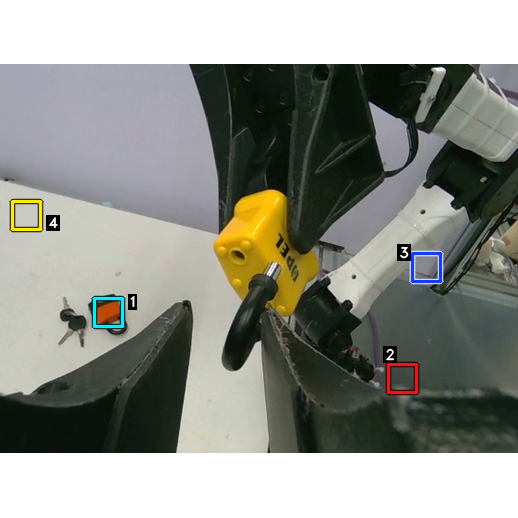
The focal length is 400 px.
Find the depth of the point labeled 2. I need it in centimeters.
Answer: Approximately 66.6 centimeters.
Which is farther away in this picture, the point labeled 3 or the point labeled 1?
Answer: The point labeled 3 sits farther back.
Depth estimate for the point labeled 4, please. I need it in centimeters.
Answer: Maybe 77.7 centimeters.
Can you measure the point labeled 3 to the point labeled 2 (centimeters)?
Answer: About 28.8 centimeters apart.
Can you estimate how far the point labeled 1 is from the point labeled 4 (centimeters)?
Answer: My estimate is 32.7 centimeters.
